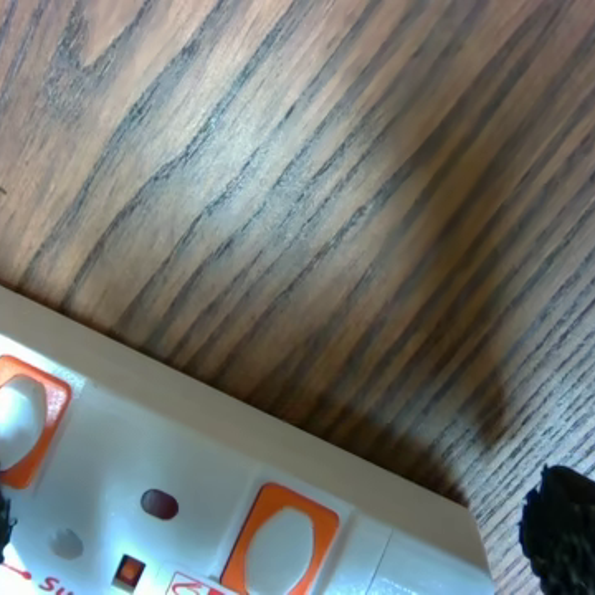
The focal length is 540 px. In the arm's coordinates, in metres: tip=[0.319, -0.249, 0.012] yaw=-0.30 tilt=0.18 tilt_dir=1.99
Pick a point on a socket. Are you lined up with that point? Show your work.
Socket: pixel (119, 447)
Where the gripper would land: (278, 482)
Error right in the picture ~ -0.029 m
Error up in the picture ~ 0.007 m
Picture right, in the arm's axes = (cos(yaw), sin(yaw)) = (cos(-0.30), sin(-0.30)) = (0.955, -0.296)
Picture up, in the arm's axes = (-sin(yaw), cos(yaw)) = (0.296, 0.955)
Move = error right * picture right + error up * picture up = -0.029 * (0.955, -0.296) + 0.007 * (0.296, 0.955) = (-0.026, 0.015) m
Target = tip + move = (0.319, -0.249) + (-0.026, 0.015) = (0.293, -0.234) m
Distance to move = sqrt((-0.026)**2 + 0.015**2) = 0.030 m
Lined up (within 0.02 m)? 0.030 >= 0.02, so no
